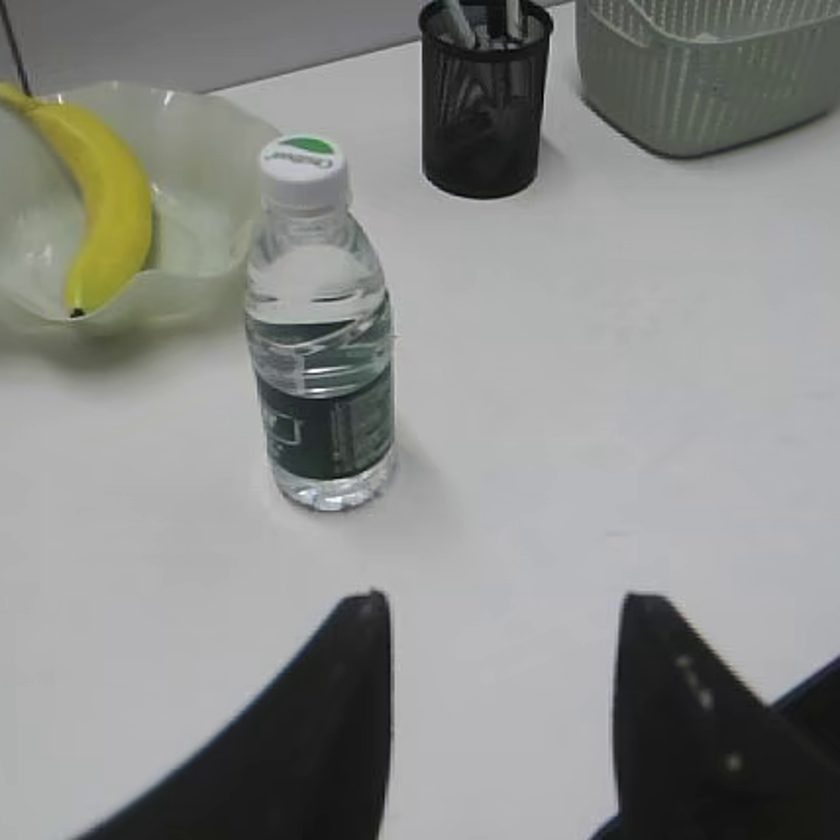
Prompt: What is the distance between the camera and the bottle?
Response: It's 374 millimetres away.

Prompt: Can the hand, opened 100 millimetres, get around the bottle? Write 1 for yes and 0 for no.
Response: 1

